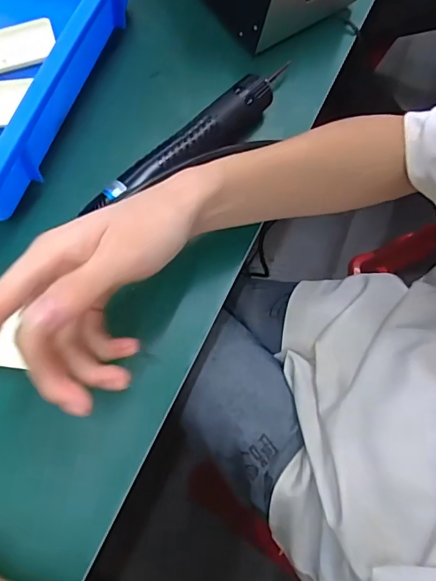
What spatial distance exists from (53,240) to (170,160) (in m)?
0.156

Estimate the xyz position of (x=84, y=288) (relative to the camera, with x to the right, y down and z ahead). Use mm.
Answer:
(-65, -3, 211)

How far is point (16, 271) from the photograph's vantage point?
221 mm

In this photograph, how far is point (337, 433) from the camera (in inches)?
18.21

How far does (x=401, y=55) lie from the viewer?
1380mm

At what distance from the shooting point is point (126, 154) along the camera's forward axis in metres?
0.405

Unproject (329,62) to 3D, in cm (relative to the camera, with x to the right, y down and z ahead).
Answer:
(10.2, -22.9, 46.0)

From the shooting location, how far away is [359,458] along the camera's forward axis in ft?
1.487

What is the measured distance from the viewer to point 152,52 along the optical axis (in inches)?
16.40

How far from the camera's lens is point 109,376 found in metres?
0.243

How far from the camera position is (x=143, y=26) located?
41.9 cm

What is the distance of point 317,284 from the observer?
512mm

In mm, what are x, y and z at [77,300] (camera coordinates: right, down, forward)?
(-67, 2, 208)
